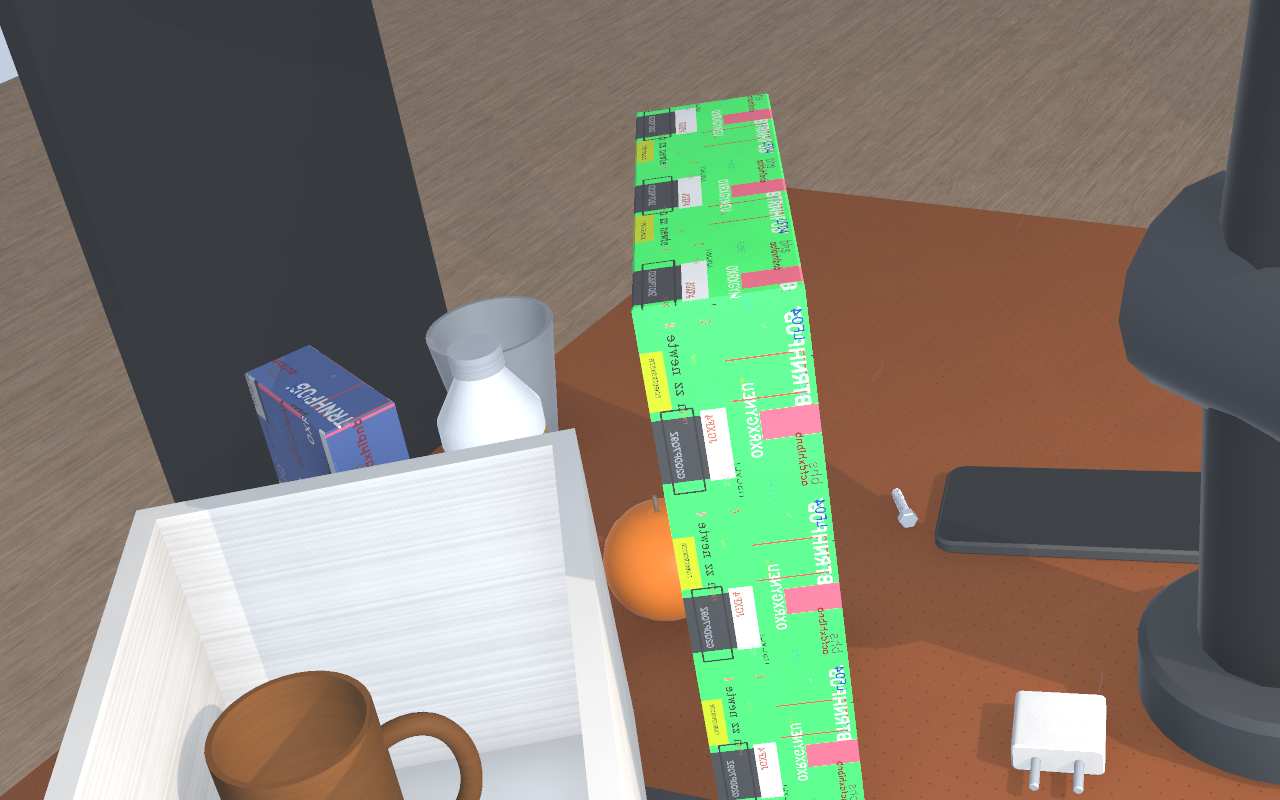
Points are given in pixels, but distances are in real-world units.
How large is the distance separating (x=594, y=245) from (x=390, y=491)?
2789mm

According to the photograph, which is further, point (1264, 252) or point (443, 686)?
point (443, 686)

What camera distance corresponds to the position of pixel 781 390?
548 mm

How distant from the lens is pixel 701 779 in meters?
0.751

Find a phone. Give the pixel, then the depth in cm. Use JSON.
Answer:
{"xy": [1071, 513], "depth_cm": 87.2}

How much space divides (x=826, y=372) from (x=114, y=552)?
6.359ft

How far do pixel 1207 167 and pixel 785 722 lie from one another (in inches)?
117.80

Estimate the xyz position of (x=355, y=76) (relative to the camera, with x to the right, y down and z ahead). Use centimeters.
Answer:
(-44.7, -50.8, 248.6)

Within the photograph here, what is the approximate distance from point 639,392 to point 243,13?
1.444 metres

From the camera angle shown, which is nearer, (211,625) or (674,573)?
(211,625)

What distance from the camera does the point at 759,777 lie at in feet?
2.094

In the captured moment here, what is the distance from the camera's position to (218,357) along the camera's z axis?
2.357 meters

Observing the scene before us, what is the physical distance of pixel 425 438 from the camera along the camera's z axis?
2772 mm

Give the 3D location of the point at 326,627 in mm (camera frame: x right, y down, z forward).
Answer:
(-146, 106, 738)

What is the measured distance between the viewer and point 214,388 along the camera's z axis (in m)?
2.361

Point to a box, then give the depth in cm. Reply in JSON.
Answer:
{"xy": [742, 449], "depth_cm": 56.0}

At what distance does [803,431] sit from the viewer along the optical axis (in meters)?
0.556

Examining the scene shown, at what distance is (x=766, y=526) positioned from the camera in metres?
0.576

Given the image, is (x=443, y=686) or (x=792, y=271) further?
(x=443, y=686)
